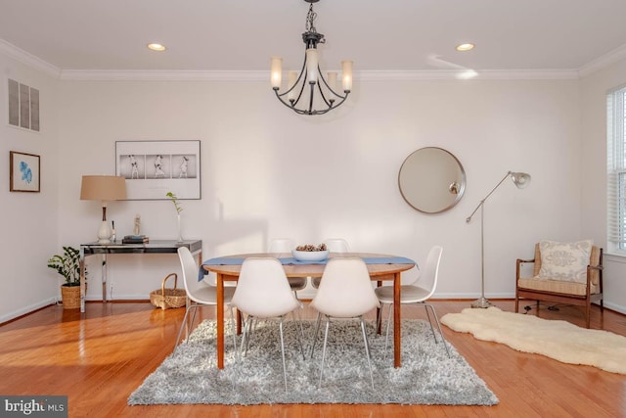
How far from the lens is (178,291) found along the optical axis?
475 centimetres

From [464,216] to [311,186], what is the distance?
1.79 metres

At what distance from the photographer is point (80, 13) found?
3389mm

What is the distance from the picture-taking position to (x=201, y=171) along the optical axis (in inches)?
193

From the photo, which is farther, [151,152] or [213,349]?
[151,152]

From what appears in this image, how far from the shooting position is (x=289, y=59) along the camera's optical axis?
4473mm

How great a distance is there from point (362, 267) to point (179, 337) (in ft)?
5.18

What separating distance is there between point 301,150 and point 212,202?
1183 millimetres

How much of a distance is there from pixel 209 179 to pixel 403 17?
2.68 meters

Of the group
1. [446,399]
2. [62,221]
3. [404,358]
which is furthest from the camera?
[62,221]

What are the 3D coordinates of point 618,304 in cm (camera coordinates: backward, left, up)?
(-432, -309, -97)

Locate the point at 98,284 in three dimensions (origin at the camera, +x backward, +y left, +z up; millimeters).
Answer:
(-4895, 2459, -862)

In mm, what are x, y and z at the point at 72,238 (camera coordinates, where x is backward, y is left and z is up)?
(-4887, 2745, -335)

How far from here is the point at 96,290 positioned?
490cm

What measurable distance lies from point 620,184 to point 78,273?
589 cm

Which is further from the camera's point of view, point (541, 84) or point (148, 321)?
point (541, 84)

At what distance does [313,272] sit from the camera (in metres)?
2.69

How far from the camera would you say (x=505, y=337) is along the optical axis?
11.1 feet

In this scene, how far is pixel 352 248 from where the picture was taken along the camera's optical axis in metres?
4.92

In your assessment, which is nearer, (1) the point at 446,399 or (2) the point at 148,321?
(1) the point at 446,399

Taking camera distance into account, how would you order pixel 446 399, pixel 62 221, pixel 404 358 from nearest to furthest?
pixel 446 399 → pixel 404 358 → pixel 62 221

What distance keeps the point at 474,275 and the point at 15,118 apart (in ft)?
16.8

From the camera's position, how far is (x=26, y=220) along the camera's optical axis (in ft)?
14.3
